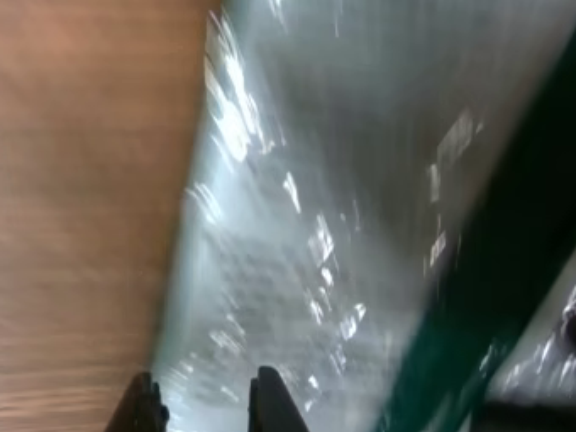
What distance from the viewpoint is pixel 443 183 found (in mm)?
121

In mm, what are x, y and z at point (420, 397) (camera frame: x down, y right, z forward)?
(44, 32, 139)

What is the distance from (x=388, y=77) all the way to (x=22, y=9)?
69 millimetres

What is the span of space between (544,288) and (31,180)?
0.384 ft

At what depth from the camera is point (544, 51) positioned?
116 mm

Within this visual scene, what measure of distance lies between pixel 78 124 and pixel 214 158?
27 millimetres

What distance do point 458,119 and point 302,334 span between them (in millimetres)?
56

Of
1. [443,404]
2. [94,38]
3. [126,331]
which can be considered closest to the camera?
[94,38]

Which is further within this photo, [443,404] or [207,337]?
[443,404]

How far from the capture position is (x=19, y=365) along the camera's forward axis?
11.3 cm

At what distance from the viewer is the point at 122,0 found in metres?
0.095

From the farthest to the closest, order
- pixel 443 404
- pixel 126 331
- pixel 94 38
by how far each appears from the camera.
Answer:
pixel 443 404 → pixel 126 331 → pixel 94 38

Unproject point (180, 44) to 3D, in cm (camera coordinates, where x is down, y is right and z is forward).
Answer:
(-3.2, -2.0, 10.0)

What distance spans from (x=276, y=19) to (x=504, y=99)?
0.051 m

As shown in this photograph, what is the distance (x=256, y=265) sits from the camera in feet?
0.377

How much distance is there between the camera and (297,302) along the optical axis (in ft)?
0.396

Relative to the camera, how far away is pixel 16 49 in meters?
0.092

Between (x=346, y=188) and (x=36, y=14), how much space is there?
0.068m

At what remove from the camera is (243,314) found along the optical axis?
0.118 metres

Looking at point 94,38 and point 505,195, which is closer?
point 94,38

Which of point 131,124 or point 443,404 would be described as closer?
point 131,124

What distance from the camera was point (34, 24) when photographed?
0.302ft

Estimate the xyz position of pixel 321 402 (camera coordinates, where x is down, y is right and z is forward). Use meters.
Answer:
(0.044, 0.007, 0.132)
